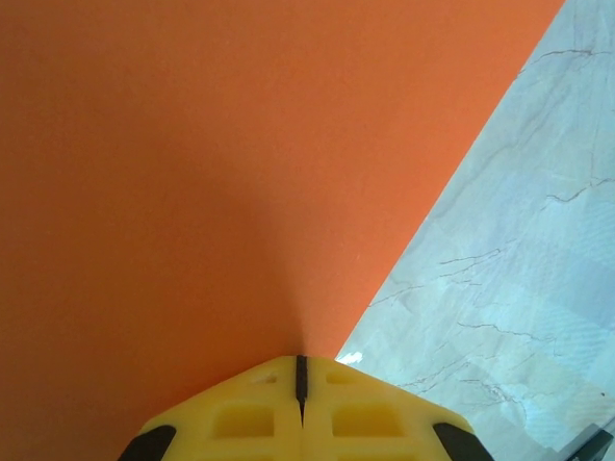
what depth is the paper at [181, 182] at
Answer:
61 mm
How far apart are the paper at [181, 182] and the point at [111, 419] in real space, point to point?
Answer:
45 mm
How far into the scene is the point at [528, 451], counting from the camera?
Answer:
263 mm
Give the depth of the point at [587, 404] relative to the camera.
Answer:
321 mm
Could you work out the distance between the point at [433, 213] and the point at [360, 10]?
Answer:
53 mm
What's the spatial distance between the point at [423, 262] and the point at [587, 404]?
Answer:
310 mm
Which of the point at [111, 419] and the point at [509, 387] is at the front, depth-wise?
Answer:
The point at [111, 419]
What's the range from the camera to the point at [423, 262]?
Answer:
109 mm
